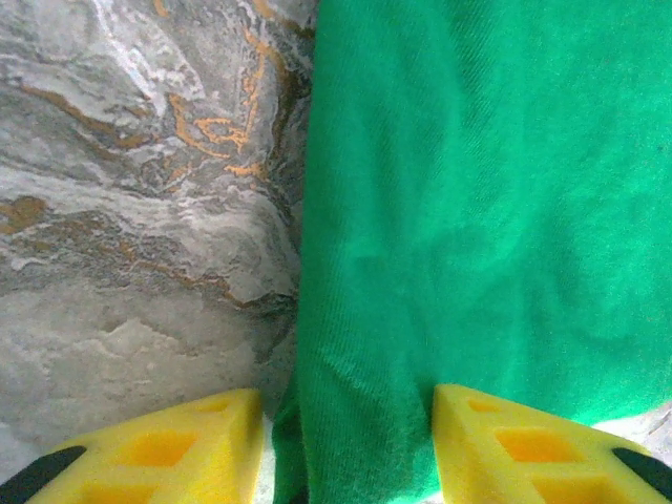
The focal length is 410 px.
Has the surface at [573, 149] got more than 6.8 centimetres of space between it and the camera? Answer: Yes.
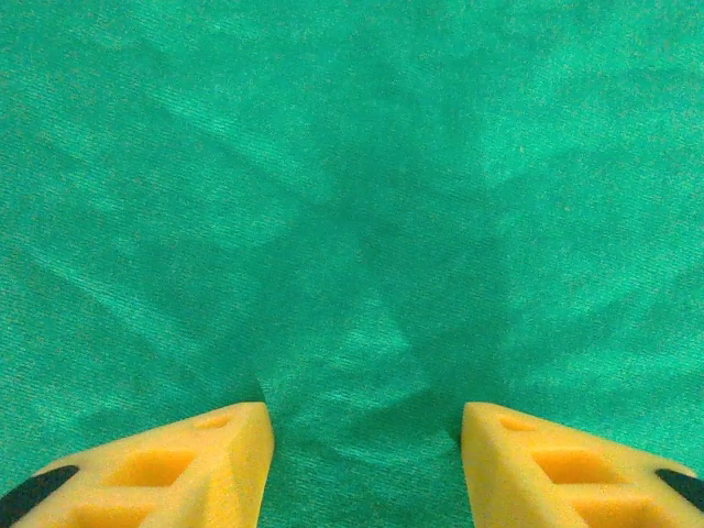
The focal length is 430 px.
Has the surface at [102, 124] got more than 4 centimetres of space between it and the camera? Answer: Yes.
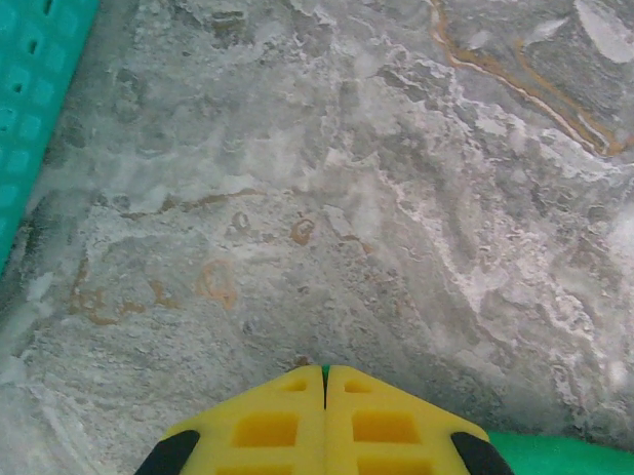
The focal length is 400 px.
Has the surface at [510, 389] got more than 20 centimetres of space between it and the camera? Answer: No.
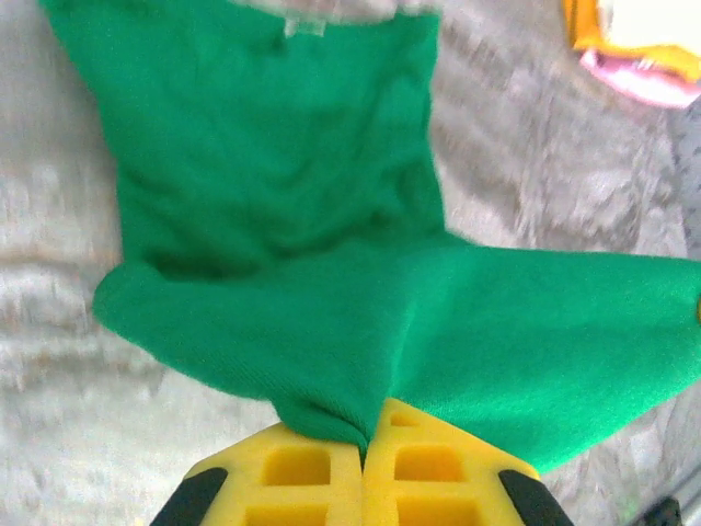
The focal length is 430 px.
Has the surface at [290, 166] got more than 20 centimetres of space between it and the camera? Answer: Yes.
